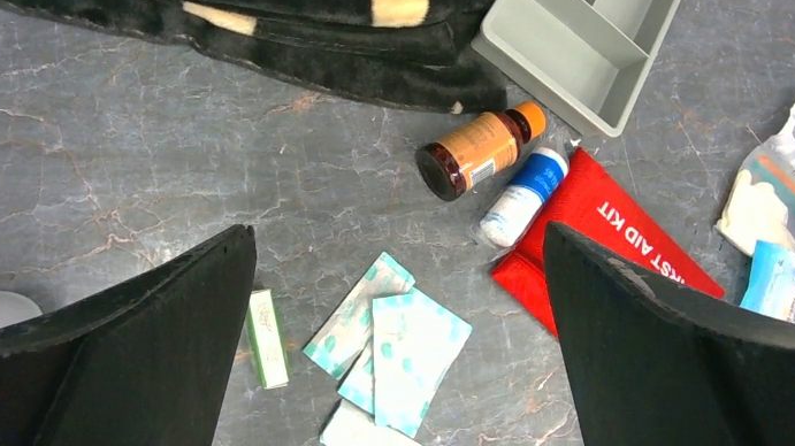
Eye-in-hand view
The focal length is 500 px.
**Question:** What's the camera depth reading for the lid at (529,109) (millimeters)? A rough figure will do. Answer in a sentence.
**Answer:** The lid at (529,109) appears at a camera distance of 377 millimeters.

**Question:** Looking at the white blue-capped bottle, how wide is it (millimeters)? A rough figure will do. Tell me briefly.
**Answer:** The white blue-capped bottle is roughly 30 millimeters across.

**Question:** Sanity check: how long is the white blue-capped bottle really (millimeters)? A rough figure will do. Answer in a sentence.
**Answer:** Lengthwise, the white blue-capped bottle comes in at around 87 millimeters.

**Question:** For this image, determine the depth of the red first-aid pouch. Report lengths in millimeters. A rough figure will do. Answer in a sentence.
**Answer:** The photo places the red first-aid pouch at a depth of 398 millimeters.

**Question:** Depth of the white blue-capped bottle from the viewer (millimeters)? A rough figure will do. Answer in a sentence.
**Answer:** The distance between the lens and the white blue-capped bottle is 376 millimeters.

